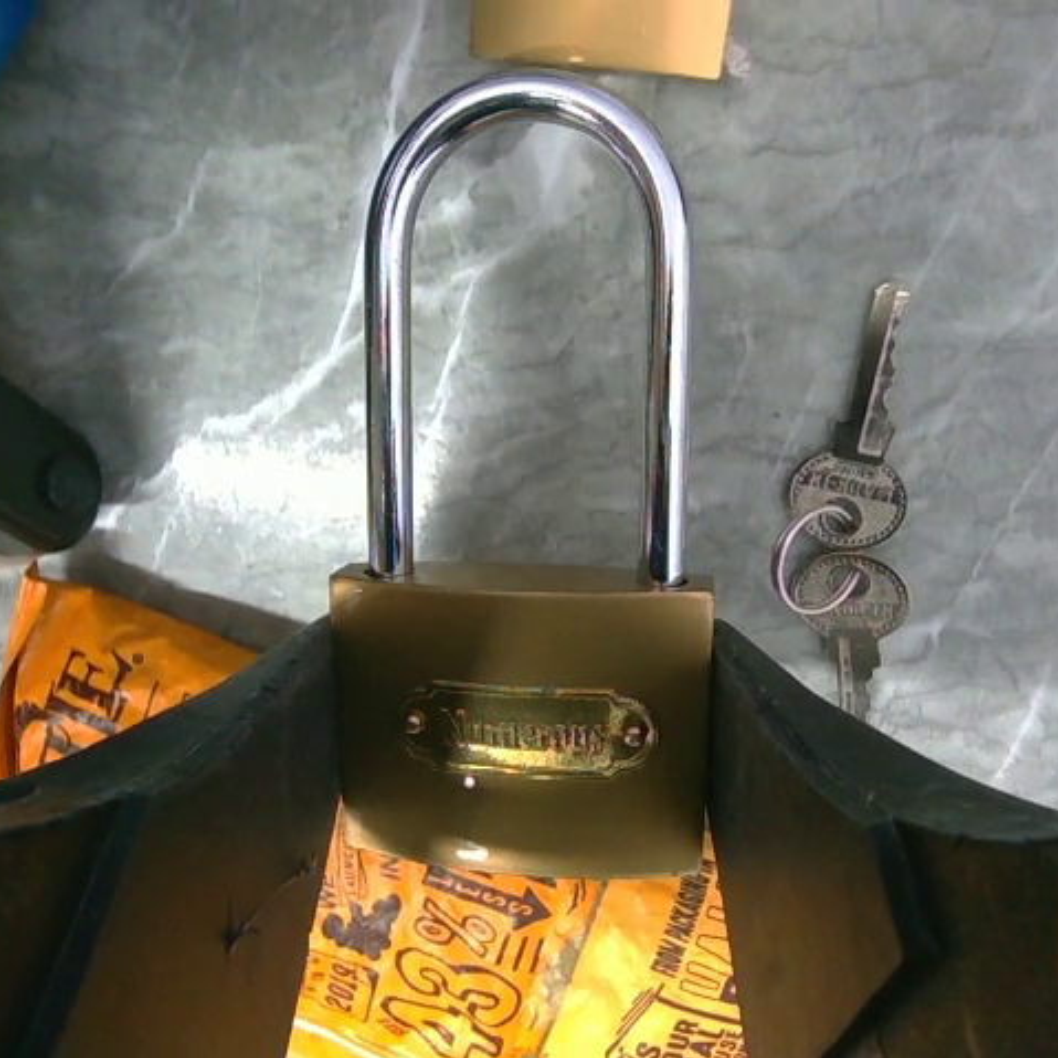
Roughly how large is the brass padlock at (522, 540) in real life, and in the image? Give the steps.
Real span ≈ 11.3 cm
Endpoints: (522, 73), (522, 871)
Apparent span = 871 - 73 = 798 px
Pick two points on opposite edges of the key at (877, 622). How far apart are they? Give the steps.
Real span ≈ 1.6 cm
Endpoints: (826, 644), (908, 610)
Apparent span = √((908 - 826)² + (644 - 610)²) = 89 px
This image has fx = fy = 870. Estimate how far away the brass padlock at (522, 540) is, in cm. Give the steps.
Distance = focal length · real span / apparent span = 870 · 11.3 / 798 = 12.3 cm
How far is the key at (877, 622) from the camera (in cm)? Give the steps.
Distance = focal length · real span / apparent span = 870 · 1.6 / 89 = 15.6 cm
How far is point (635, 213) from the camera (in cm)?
13.8
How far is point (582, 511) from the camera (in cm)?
15.9
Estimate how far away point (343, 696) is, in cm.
13.0
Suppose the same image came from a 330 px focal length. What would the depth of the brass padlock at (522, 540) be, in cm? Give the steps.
Distance = focal length · real span / apparent span = 330 · 11.3 / 798 = 4.7 cm
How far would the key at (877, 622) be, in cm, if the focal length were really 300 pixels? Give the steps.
Distance = focal length · real span / apparent span = 300 · 1.6 / 89 = 5.4 cm
